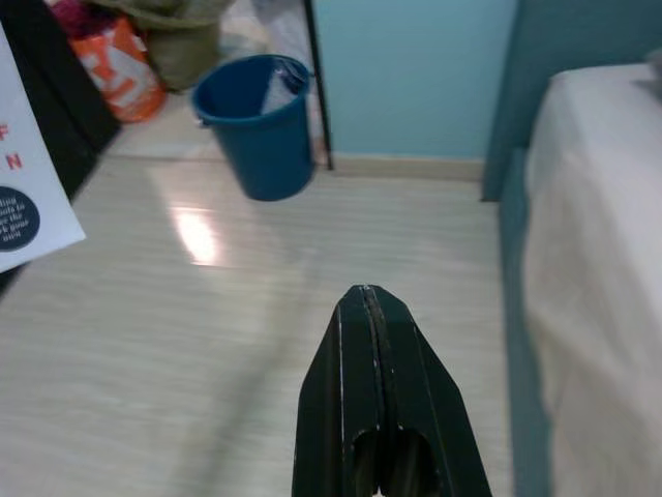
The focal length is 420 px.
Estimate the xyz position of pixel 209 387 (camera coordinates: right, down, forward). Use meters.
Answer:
(-0.243, 0.272, 0.834)

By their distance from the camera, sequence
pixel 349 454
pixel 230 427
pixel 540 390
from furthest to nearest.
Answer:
1. pixel 230 427
2. pixel 540 390
3. pixel 349 454

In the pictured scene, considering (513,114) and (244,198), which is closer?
(513,114)

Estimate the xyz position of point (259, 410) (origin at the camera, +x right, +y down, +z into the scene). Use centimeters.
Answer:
(-14.1, 30.6, 80.8)

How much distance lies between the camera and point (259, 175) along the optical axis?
107.8 cm

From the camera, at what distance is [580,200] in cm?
53.0

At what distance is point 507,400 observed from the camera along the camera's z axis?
767mm

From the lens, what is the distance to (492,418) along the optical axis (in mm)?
755

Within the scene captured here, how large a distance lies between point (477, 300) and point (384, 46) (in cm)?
57.9

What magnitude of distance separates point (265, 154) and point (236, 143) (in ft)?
0.238

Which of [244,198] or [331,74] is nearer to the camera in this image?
[331,74]

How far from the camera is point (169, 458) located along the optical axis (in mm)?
781

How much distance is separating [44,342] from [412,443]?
3.491ft

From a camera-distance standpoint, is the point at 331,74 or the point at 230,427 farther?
the point at 331,74

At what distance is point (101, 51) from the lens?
1232 mm

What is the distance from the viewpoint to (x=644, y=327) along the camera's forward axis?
38.1 cm

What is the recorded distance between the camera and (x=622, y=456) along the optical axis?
364mm

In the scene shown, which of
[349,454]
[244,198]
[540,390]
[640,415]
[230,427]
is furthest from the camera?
[244,198]

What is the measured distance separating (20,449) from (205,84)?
33.88 inches

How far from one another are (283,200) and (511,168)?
0.568m

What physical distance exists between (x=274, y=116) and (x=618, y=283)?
731 millimetres

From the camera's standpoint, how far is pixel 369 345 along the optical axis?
0.080m

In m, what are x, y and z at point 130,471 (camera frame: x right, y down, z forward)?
(-0.370, 0.405, 0.776)
